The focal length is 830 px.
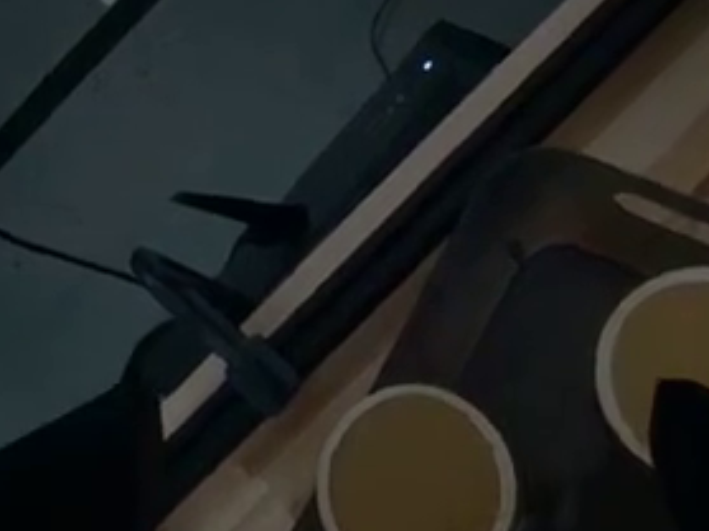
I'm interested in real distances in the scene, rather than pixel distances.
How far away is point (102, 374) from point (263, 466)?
1.078 meters

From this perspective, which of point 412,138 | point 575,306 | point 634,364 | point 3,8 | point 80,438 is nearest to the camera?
point 80,438

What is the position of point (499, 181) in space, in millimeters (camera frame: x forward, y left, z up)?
(342, -60, 34)

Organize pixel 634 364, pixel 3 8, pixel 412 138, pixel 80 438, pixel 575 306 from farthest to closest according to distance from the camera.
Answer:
pixel 3 8 > pixel 412 138 > pixel 575 306 > pixel 634 364 > pixel 80 438

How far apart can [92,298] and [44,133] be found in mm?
354

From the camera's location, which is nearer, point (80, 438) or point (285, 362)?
point (80, 438)

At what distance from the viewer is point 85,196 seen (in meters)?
1.476

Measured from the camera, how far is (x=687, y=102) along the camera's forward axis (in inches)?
13.97

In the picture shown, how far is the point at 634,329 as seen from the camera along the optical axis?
0.221m

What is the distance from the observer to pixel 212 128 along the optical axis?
4.717 feet

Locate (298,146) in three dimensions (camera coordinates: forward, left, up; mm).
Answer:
(1382, 95, 199)

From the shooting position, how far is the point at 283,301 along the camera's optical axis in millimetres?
375

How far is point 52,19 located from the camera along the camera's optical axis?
1605 mm

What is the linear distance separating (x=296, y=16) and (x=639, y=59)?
1.161 meters

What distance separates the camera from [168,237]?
140.6cm

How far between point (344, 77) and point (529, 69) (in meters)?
1.053

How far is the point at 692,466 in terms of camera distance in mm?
97

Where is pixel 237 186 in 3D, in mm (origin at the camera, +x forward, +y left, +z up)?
(1394, 199, 132)

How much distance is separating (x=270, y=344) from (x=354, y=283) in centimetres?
4.6

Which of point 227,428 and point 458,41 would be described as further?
point 458,41

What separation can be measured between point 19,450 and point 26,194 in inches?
61.05

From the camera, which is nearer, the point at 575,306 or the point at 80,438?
the point at 80,438

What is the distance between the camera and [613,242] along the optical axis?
0.346 metres
